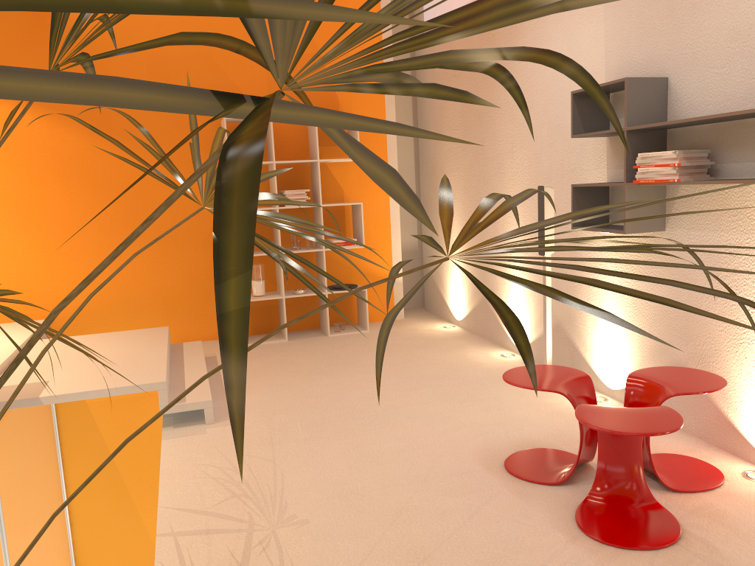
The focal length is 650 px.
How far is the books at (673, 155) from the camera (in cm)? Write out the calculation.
Edge pixels: (637, 156), (709, 152)
Real size: about 34.8 cm
Size in the image = sqrt((709 - 637)^2 + (156 - 152)^2) = 72 px
Distance = focal length * real size / size in the image = 650 * 34.8 / 72 = 314.2 cm
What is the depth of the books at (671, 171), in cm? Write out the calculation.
Edge pixels: (636, 172), (707, 169)
Real size: about 34.4 cm
Size in the image = sqrt((707 - 636)^2 + (172 - 169)^2) = 71 px
Distance = focal length * real size / size in the image = 650 * 34.4 / 71 = 314.9 cm
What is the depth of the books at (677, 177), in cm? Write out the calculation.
Edge pixels: (634, 180), (709, 175)
Real size: about 36.7 cm
Size in the image = sqrt((709 - 634)^2 + (180 - 175)^2) = 75 px
Distance = focal length * real size / size in the image = 650 * 36.7 / 75 = 318.1 cm
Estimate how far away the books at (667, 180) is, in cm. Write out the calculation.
Edge pixels: (632, 181), (711, 177)
Real size: about 38.3 cm
Size in the image = sqrt((711 - 632)^2 + (181 - 177)^2) = 79 px
Distance = focal length * real size / size in the image = 650 * 38.3 / 79 = 315.1 cm
